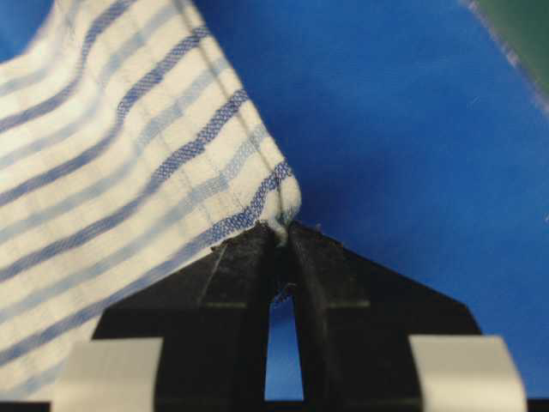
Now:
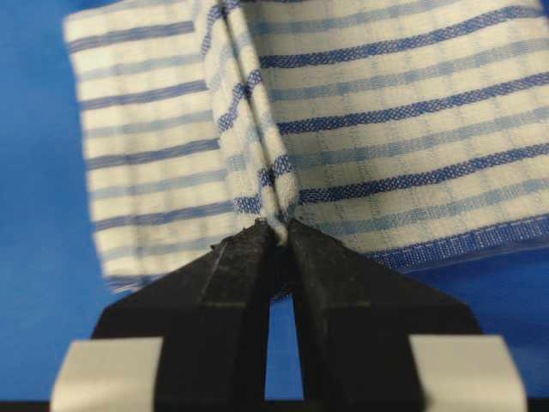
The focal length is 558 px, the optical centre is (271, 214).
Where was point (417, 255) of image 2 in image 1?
out of view
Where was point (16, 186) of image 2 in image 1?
out of view
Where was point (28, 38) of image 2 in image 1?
out of view
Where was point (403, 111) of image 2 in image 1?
out of view
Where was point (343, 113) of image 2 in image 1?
out of view
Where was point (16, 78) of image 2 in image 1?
out of view
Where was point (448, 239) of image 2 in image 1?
out of view
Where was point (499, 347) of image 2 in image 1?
on the gripper
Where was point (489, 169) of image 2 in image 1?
out of view
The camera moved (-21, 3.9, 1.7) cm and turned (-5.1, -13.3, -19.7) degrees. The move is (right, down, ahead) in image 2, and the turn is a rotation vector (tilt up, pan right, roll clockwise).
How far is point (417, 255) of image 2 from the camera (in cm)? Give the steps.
Match in image 1: out of view, so can't triangulate
Depth by eye ≈ 19.4 cm
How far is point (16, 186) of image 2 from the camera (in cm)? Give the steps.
Match in image 1: out of view, so can't triangulate
Depth by eye ≈ 22.3 cm
